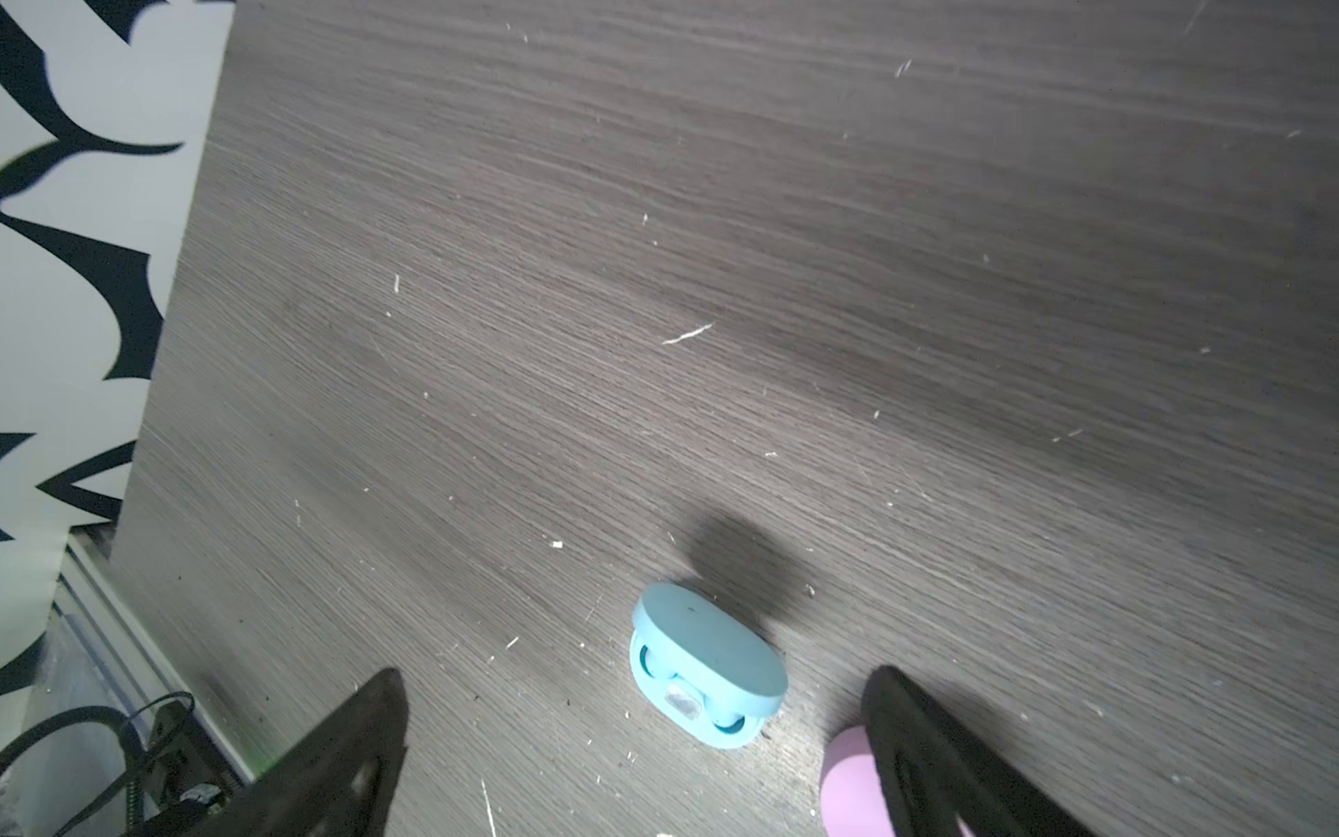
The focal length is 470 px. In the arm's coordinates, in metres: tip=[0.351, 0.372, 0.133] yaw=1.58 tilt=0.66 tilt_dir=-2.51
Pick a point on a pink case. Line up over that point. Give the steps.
Pink case: at (850, 786)
Going straight down, the gripper lands at: (759, 566)
Offset right in the picture ≈ 0.035 m
Offset up in the picture ≈ -0.062 m
Picture right, in the arm's axes = (cos(yaw), sin(yaw)) = (cos(1.58), sin(1.58)) = (-0.009, 1.000)
Picture up, in the arm's axes = (-sin(yaw), cos(yaw)) = (-1.000, -0.009)
Move = offset right × picture right + offset up × picture up = 0.035 × (-0.009, 1.000) + (-0.062) × (-1.000, -0.009) = (0.062, 0.036) m
Goal = tip + move = (0.351, 0.372) + (0.062, 0.036) = (0.413, 0.408) m
Length of the move = √(0.062² + 0.036²) = 0.072 m
Lined up to begin with (within 0.02 m)? 0.072 ≥ 0.02, so no
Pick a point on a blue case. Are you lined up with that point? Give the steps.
Blue case: at (707, 671)
Going straight down, the gripper lands at: (759, 566)
Offset right in the picture ≈ -0.007 m
Offset up in the picture ≈ -0.022 m
Picture right, in the arm's axes = (cos(yaw), sin(yaw)) = (cos(1.58), sin(1.58)) = (-0.009, 1.000)
Picture up, in the arm's axes = (-sin(yaw), cos(yaw)) = (-1.000, -0.009)
Move = offset right × picture right + offset up × picture up = -0.007 × (-0.009, 1.000) + (-0.022) × (-1.000, -0.009) = (0.022, -0.007) m
Goal = tip + move = (0.351, 0.372) + (0.022, -0.007) = (0.373, 0.365) m
Length of the move = √(0.022² + (-0.007)²) = 0.023 m
Lined up (within 0.02 m)? 0.023 ≥ 0.02, so no
